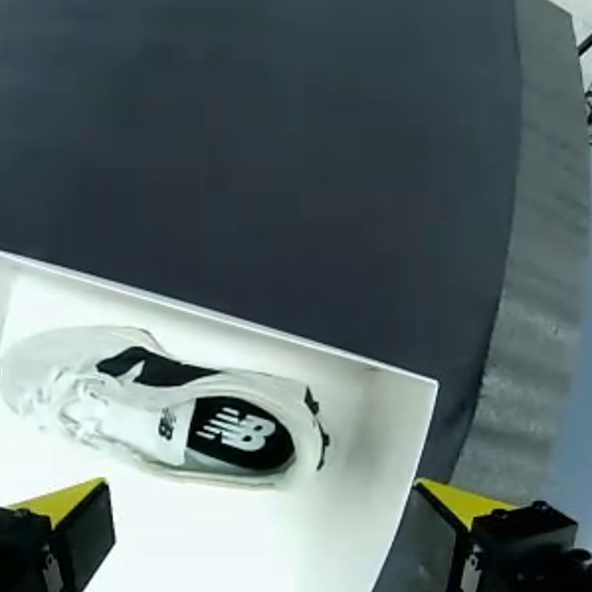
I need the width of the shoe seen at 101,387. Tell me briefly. Width-wise, the shoe seen at 101,387 comes in at 0.080 meters.
